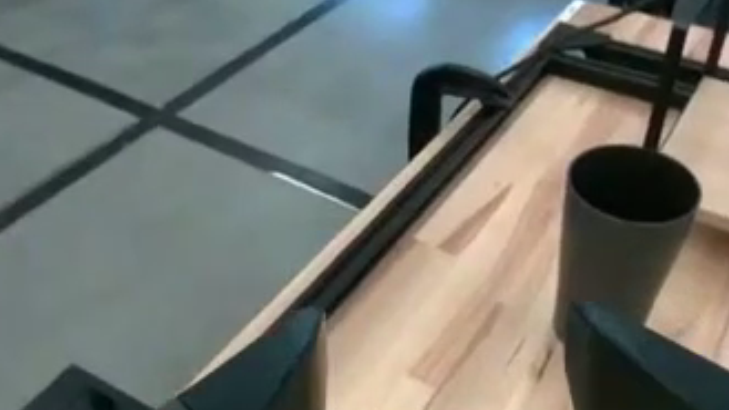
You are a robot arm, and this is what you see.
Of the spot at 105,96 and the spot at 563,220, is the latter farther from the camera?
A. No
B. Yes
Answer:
A
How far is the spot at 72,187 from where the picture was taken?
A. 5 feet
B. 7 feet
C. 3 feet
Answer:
B
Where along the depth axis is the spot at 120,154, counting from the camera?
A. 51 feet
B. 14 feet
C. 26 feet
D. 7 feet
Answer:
D
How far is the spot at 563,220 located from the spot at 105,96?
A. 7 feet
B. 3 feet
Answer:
A
